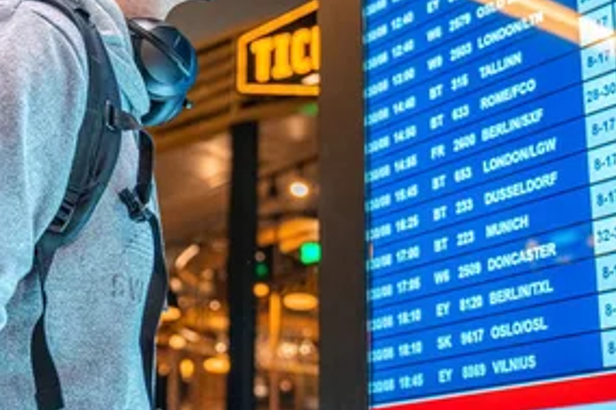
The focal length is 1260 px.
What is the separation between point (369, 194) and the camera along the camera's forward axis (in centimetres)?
214

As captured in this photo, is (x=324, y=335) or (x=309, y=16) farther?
(x=309, y=16)

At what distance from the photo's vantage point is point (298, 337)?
30.4 feet

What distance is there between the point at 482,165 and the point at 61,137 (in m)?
0.77

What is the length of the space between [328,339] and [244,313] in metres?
3.83

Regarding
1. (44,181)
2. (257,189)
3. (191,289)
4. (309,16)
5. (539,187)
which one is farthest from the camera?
(191,289)

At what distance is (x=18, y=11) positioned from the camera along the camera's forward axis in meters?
1.34

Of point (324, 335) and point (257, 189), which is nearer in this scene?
point (324, 335)

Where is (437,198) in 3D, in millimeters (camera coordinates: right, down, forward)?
(199, -11, 1982)

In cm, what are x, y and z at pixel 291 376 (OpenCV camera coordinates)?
(-12, 123, 923)

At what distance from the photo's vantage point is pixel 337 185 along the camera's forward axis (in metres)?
2.21

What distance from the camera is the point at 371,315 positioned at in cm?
210

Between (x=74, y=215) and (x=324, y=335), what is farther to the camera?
(x=324, y=335)

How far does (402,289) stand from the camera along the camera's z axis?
2.04m

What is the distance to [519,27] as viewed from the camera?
73.9 inches

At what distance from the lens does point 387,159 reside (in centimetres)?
211

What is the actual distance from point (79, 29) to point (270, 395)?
7.44 m

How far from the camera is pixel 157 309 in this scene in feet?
4.90

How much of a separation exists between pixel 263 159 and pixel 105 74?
5617mm

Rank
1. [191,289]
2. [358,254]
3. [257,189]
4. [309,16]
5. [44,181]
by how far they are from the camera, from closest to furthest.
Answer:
[44,181] < [358,254] < [309,16] < [257,189] < [191,289]

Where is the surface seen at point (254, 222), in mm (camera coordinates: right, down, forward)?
(-263, 85, 6253)

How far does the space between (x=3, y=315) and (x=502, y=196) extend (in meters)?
0.86

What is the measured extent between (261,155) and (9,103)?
5.64 meters
